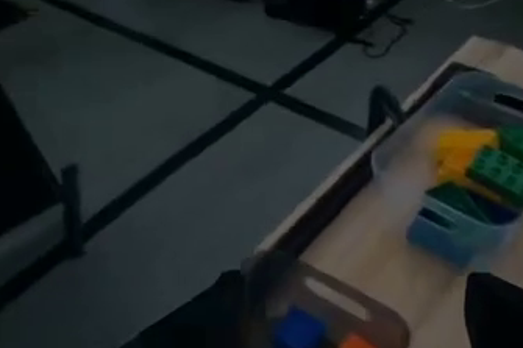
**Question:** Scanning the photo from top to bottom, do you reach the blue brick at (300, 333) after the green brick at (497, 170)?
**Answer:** Yes.

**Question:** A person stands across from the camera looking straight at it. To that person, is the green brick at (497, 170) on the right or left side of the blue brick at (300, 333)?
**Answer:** Left.

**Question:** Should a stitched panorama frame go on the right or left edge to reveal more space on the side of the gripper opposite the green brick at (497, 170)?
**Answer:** Left.

